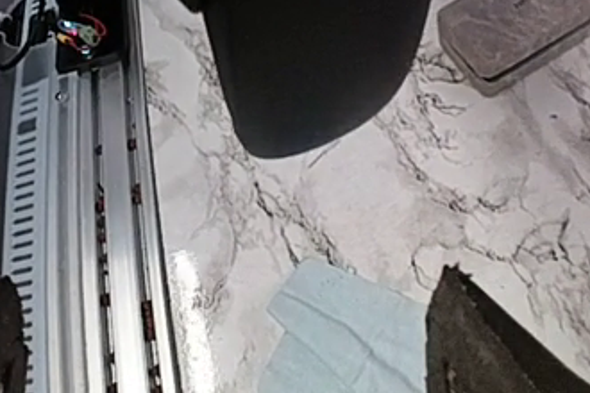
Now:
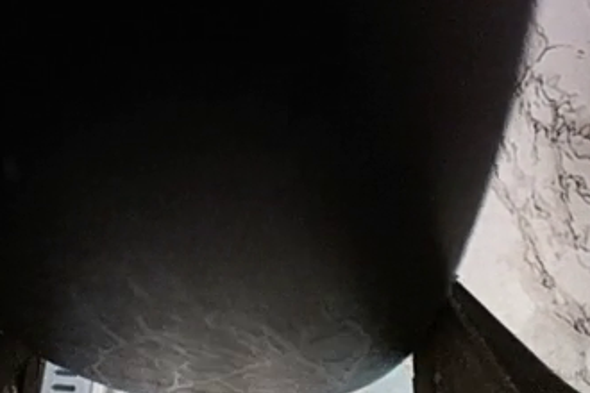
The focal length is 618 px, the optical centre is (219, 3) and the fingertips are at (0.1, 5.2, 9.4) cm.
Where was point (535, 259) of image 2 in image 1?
[407, 161]
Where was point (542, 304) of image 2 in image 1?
[420, 194]
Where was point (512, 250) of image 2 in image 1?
[387, 157]
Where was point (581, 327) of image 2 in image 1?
[456, 207]
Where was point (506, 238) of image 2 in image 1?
[381, 148]
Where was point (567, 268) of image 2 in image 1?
[435, 164]
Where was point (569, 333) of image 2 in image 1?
[446, 212]
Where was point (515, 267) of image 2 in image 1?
[392, 169]
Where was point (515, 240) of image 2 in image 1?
[388, 148]
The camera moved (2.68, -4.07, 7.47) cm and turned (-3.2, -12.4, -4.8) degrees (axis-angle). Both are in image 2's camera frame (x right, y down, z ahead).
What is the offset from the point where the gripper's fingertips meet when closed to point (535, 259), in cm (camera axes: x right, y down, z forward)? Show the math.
In image 1: (407, 161)
Lens distortion: too large to triangulate
Estimated depth ~ 28.0 cm
Right of the camera ~ 16.8 cm
Down from the camera ~ 13.7 cm
From the fingertips = (right, down, depth) - fingertips = (16.8, 13.7, 28.0) - (0.1, 5.2, 9.4) = (16.7, 8.5, 18.6) cm
Between the fingers? no
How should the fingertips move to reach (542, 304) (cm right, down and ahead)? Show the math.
In image 1: (420, 194)
Lens distortion: too large to triangulate
Estimated depth ~ 26.1 cm
Right of the camera ~ 16.6 cm
Down from the camera ~ 15.5 cm
From the fingertips = (right, down, depth) - fingertips = (16.6, 15.5, 26.1) - (0.1, 5.2, 9.4) = (16.5, 10.3, 16.7) cm
Between the fingers? no
